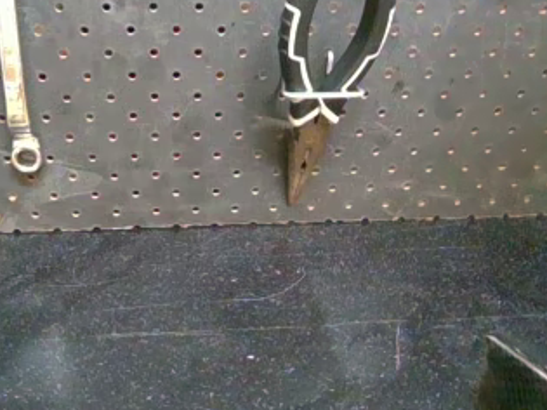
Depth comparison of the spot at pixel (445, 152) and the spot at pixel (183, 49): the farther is the spot at pixel (445, 152).
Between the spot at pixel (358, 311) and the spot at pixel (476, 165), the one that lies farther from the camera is the spot at pixel (476, 165).
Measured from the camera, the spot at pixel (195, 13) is 0.310 m away.
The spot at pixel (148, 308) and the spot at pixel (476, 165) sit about 0.239 m from each other.
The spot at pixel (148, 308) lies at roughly 0.311 m from the camera.
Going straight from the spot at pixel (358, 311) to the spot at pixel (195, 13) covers 0.192 m.
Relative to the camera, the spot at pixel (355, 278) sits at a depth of 0.354 m.
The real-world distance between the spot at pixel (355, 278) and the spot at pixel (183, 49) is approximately 0.171 m.
